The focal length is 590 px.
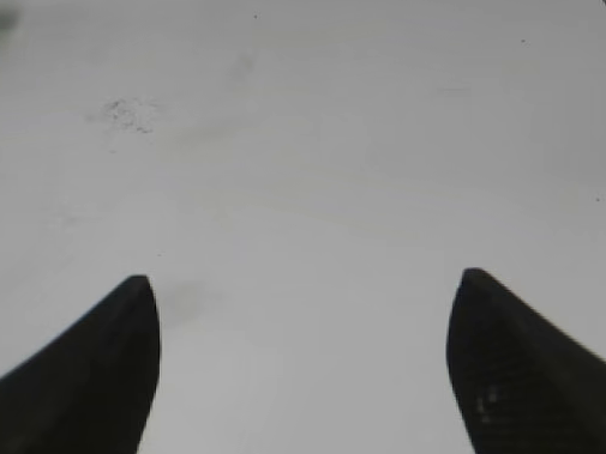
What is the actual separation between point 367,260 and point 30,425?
31.7cm

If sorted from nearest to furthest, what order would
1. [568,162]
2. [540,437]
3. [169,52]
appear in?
1. [540,437]
2. [568,162]
3. [169,52]

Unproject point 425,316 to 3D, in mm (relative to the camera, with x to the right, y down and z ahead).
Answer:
(73, 54, 355)

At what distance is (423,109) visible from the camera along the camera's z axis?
1.485 feet

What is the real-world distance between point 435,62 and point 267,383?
298 millimetres

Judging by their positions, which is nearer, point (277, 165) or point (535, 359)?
point (535, 359)

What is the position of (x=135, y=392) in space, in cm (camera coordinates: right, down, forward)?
(-2.9, 2.9, 10.6)

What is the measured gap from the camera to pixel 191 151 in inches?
17.27

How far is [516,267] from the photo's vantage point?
371mm

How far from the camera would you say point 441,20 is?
51.2cm

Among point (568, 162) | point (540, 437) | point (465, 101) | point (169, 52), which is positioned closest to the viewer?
point (540, 437)

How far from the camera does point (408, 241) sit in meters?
0.385

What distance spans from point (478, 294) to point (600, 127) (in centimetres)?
38.4

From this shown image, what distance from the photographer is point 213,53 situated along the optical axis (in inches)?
19.75

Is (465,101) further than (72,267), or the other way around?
(465,101)

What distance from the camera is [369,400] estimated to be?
32.9 centimetres

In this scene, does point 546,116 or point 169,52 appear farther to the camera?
point 169,52

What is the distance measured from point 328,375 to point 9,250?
0.742ft

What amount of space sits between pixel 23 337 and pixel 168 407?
0.103 metres

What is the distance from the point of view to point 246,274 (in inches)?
14.82

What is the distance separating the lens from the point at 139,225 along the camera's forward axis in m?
0.402

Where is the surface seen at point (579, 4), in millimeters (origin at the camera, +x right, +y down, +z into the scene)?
(246, -199, 516)

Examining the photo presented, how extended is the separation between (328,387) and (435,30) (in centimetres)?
32.8
